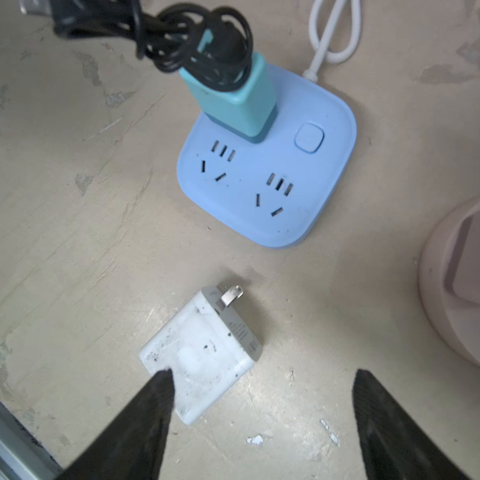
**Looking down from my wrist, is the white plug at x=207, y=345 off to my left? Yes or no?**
Yes.

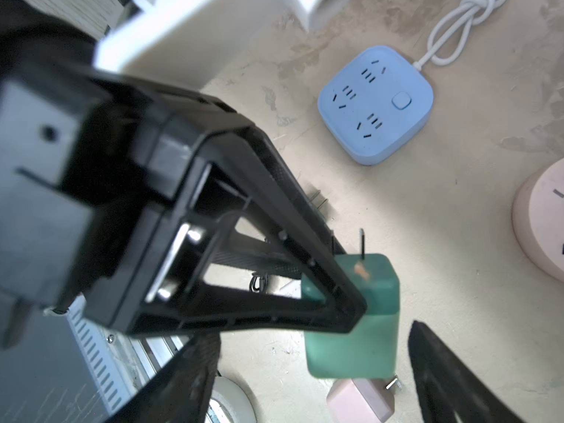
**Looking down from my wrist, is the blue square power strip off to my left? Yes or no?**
No.

